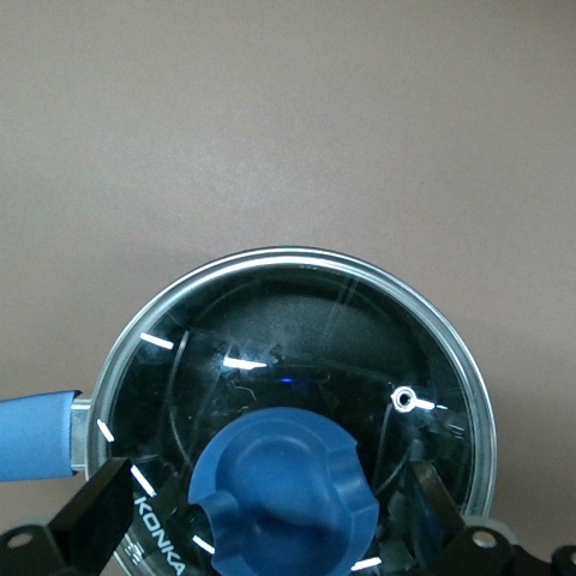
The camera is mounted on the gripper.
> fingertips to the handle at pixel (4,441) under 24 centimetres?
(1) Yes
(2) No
1
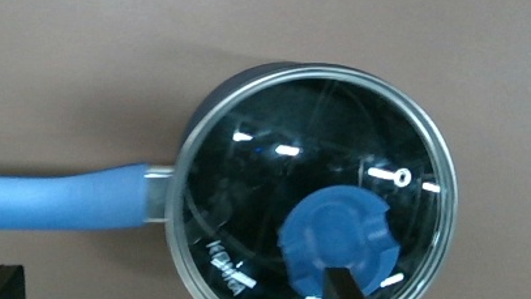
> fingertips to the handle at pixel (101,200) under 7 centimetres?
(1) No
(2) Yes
1
